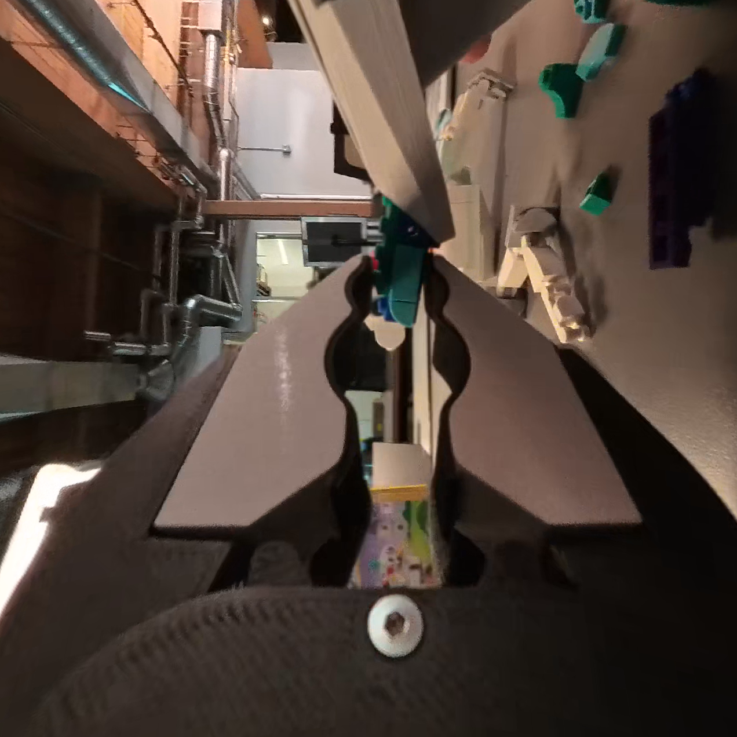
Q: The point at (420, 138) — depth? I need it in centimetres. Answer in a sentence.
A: Measured from the camera, the point at (420, 138) is 10.1cm away.
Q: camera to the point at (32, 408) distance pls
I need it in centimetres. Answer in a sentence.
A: The point at (32, 408) is at a depth of 300.0cm.
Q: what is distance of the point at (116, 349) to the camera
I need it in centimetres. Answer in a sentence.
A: Looking through the camera, the point at (116, 349) is about 387.1cm away.
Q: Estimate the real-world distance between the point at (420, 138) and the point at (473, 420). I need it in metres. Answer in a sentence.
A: The point at (473, 420) lies at a distance from the point at (420, 138) of about 0.065m.
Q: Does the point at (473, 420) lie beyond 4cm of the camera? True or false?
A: True.
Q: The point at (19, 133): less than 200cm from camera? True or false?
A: False.
